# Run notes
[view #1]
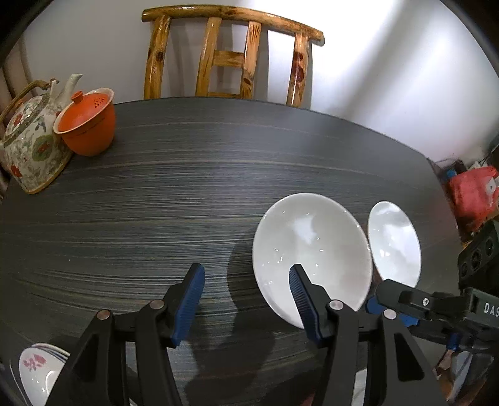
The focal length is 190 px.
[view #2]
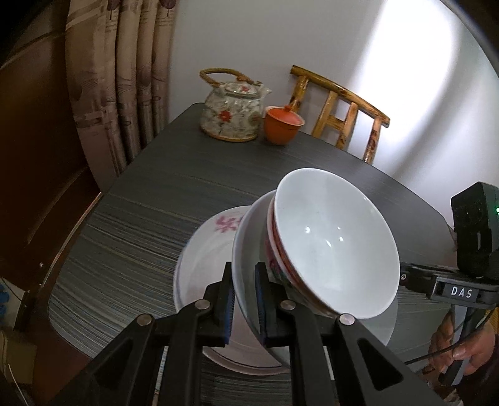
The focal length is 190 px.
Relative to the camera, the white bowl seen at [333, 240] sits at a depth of 141 mm.
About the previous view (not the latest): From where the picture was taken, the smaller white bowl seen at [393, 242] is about 197 mm away.
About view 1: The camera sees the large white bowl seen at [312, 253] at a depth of 172 mm.
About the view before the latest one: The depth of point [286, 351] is 146 mm.
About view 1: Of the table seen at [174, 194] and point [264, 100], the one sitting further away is point [264, 100].
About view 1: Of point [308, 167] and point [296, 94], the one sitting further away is point [296, 94].
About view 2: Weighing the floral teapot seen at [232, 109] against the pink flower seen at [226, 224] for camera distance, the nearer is the pink flower.
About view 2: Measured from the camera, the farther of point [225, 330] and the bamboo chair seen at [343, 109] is the bamboo chair seen at [343, 109].
